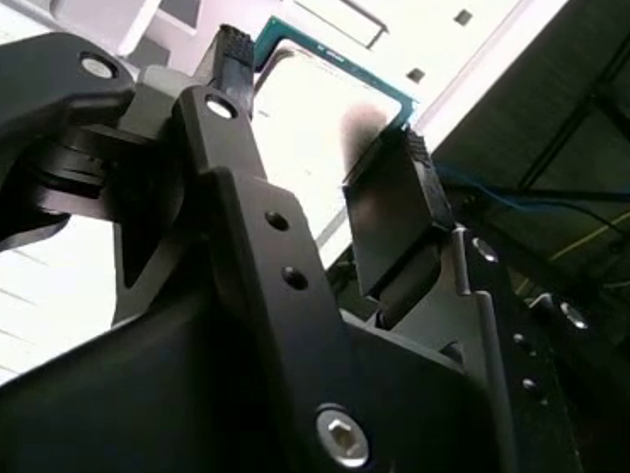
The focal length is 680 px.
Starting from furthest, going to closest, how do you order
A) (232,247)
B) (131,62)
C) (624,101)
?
(624,101)
(131,62)
(232,247)

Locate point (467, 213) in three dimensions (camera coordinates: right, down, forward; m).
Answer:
(0.327, -0.050, 1.492)

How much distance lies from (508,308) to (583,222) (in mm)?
1533

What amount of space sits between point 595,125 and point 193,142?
1.42 meters

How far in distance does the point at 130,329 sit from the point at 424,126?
35.6 centimetres

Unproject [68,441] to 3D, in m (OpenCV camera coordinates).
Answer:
(-0.023, 0.019, 0.060)

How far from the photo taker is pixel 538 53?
129.3cm

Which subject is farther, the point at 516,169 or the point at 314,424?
the point at 516,169

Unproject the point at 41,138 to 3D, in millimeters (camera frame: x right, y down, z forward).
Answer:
(-42, -15, 102)

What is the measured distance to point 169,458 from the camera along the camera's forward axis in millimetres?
65

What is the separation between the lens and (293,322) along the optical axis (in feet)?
0.26

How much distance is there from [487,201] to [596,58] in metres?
0.35

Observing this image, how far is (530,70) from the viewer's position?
131.3 cm

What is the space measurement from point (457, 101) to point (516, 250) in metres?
1.20

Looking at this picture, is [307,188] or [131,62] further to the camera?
[131,62]

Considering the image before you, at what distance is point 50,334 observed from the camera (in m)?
0.49

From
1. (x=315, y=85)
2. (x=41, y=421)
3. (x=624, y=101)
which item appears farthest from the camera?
(x=624, y=101)

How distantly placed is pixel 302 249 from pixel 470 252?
45 millimetres

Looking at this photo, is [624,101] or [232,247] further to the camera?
[624,101]

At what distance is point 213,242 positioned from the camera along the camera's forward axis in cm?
9.0

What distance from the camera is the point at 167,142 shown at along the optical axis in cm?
11.1

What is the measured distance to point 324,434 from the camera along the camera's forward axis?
0.221 feet

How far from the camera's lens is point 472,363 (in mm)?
99
